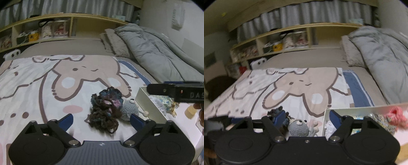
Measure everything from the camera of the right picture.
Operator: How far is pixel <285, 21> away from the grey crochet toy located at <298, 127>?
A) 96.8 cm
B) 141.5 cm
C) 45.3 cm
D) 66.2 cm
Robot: B
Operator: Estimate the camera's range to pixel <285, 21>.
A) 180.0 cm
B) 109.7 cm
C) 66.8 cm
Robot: B
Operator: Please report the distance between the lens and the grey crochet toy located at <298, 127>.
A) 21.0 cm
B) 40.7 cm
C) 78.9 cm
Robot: A
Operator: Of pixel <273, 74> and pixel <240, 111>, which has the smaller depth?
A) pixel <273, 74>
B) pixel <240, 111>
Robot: B
